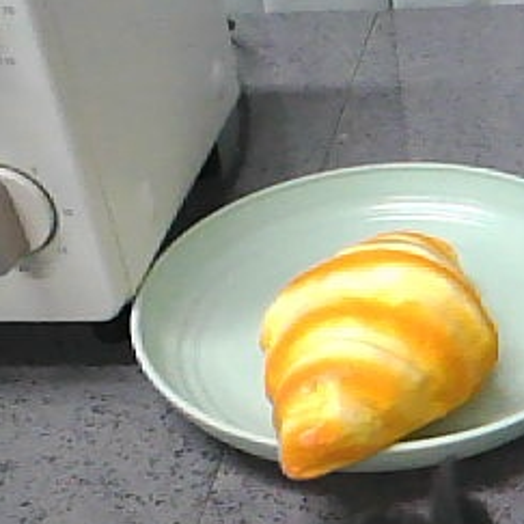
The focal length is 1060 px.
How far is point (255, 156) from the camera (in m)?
0.58
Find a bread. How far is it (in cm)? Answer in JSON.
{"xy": [380, 339], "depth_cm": 33.8}
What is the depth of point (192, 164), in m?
0.48
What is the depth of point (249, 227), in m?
0.47
